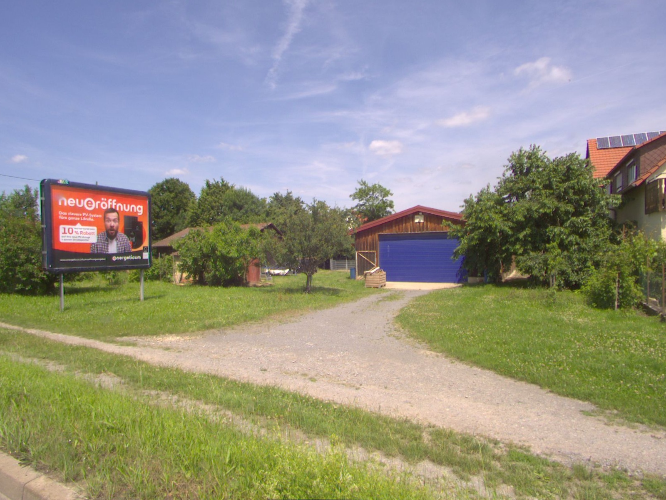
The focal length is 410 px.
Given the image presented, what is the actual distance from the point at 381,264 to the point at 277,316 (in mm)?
16911

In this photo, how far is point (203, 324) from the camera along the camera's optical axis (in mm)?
11115

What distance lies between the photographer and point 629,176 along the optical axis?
21.6 meters

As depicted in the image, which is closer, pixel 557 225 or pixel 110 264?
pixel 110 264

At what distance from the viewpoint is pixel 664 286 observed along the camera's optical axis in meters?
14.3

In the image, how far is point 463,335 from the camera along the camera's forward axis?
8935 mm

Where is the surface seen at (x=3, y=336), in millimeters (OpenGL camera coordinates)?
(-7483, -1868, -8843)

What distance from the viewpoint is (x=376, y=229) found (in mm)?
29075

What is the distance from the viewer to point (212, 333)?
10277 mm

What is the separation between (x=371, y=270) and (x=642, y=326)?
790 inches

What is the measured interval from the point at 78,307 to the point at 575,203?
69.7ft

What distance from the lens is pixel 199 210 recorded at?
174ft

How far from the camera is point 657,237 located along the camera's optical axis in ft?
54.5

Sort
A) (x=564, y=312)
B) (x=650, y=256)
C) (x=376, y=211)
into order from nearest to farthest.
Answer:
1. (x=564, y=312)
2. (x=650, y=256)
3. (x=376, y=211)

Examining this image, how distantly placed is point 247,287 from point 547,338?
14.6 metres

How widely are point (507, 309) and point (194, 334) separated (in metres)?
9.28

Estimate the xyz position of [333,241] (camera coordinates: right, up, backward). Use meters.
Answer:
(-0.01, 0.37, -19.92)

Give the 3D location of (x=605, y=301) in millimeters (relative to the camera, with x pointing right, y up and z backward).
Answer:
(8315, -1514, -12952)

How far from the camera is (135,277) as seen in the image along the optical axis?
2482 centimetres

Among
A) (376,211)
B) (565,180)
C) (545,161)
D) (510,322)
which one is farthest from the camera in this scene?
(376,211)

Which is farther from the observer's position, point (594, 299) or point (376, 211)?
point (376, 211)

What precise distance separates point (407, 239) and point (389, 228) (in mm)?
1441

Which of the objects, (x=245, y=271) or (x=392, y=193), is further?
(x=392, y=193)
